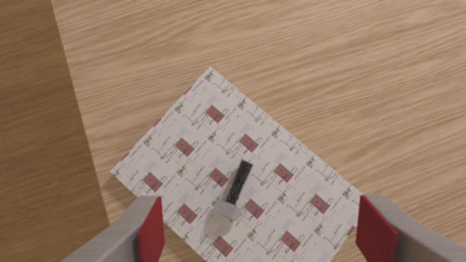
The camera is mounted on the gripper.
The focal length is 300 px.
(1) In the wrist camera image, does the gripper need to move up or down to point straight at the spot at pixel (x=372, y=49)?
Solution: Up.
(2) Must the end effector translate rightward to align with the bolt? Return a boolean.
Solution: False
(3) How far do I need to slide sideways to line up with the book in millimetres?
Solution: Right by 31 mm.
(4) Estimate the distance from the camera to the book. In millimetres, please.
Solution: 337 mm.
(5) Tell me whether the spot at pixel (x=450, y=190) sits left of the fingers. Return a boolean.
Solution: False
